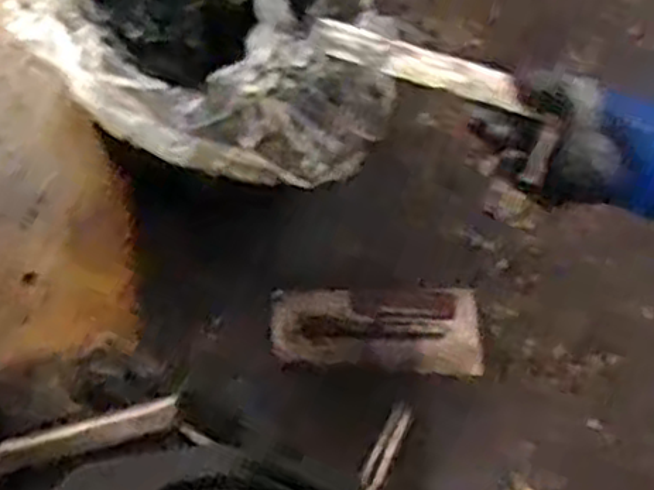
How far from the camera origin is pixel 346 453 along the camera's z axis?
0.84m

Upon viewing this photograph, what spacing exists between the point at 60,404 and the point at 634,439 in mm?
526

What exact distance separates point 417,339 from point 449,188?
182 millimetres

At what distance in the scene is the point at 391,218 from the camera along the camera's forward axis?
95.9cm

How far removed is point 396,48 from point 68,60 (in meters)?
0.29

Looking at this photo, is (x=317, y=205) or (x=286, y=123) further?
(x=317, y=205)

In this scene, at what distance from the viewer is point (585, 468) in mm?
871

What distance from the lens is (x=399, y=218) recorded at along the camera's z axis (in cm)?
96.2

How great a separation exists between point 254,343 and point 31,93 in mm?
384

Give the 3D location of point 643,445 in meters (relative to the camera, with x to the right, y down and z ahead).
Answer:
(0.296, 0.187, 0.887)

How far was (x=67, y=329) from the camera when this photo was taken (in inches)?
34.28

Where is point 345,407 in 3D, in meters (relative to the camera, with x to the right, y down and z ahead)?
(0.017, 0.147, 0.860)

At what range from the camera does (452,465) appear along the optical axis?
0.85m

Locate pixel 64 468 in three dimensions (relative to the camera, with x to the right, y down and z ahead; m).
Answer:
(-0.218, 0.184, 0.781)

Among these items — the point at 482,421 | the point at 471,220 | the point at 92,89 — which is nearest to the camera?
the point at 92,89

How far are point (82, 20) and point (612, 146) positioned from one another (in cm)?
47.1

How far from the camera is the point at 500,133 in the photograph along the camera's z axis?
742 mm

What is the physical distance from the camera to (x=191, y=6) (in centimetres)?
98.9

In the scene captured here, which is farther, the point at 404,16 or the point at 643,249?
the point at 404,16

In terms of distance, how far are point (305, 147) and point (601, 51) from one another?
1.845ft

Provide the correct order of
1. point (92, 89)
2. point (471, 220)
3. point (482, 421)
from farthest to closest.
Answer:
1. point (471, 220)
2. point (482, 421)
3. point (92, 89)

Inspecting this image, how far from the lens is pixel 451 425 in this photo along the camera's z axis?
0.87m

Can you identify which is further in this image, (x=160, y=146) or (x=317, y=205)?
(x=317, y=205)
